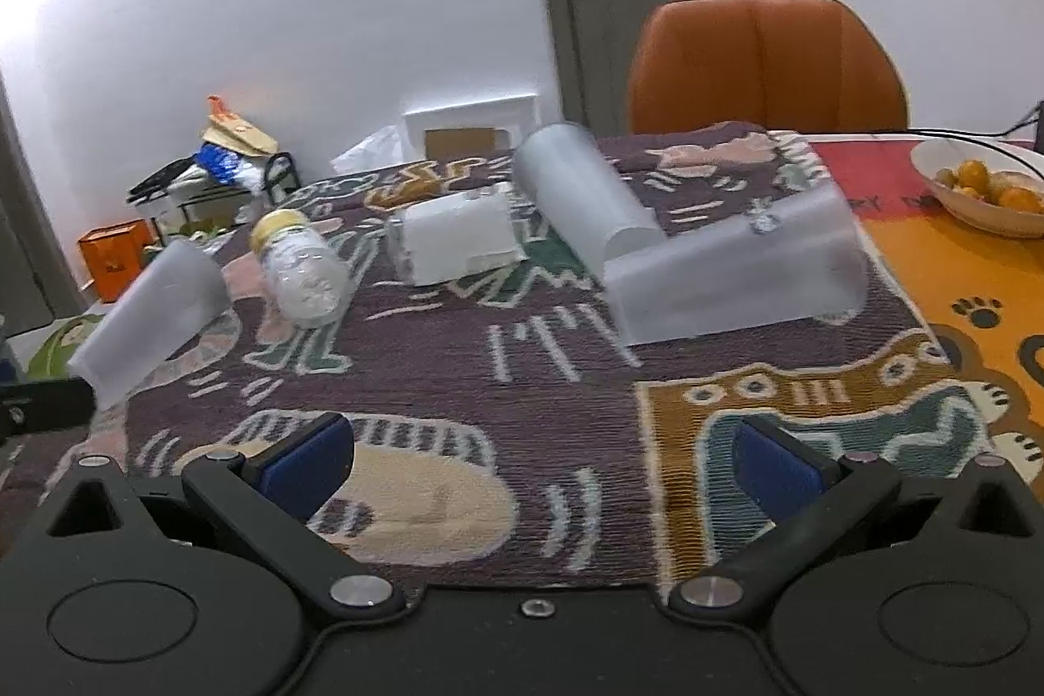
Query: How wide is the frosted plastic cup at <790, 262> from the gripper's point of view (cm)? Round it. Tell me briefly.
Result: From the image, the width of the frosted plastic cup at <790, 262> is estimated at 7cm.
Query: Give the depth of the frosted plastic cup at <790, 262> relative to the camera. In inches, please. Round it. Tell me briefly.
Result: The depth of the frosted plastic cup at <790, 262> is 12in.
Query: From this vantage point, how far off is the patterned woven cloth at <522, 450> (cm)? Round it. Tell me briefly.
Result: The patterned woven cloth at <522, 450> is at a depth of 30cm.
